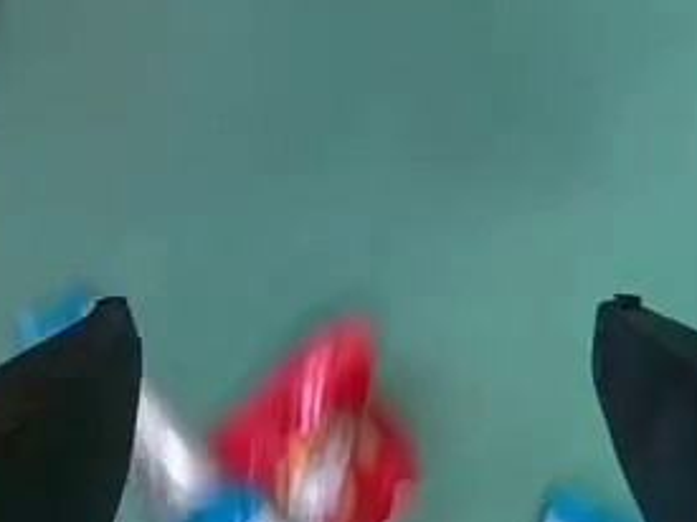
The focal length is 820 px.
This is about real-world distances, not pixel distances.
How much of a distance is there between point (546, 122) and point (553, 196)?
0.024m

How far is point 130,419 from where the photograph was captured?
10.1 centimetres

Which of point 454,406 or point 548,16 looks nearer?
point 548,16

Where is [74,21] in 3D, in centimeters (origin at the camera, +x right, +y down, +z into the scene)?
(-9.0, -7.9, 26.0)

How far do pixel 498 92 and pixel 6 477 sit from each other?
8.36 inches

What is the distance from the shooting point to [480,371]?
0.282m

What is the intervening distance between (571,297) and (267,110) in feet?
0.379

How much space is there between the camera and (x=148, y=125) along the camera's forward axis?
26.8cm

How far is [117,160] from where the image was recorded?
0.273m

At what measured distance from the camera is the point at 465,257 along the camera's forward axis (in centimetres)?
27.1

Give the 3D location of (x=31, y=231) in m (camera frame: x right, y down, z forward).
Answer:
(-0.112, -0.010, 0.283)

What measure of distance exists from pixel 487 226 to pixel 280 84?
8.1cm

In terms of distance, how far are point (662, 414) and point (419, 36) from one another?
18.1 centimetres

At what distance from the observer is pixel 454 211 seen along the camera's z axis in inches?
10.51

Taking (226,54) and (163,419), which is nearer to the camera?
(226,54)

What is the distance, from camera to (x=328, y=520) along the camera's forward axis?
0.957 ft

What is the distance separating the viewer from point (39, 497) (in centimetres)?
7.5

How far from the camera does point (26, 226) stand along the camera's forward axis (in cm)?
28.3

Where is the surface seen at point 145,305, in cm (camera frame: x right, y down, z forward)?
(-7.2, 1.5, 28.7)

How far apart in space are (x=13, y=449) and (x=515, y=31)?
0.702 ft
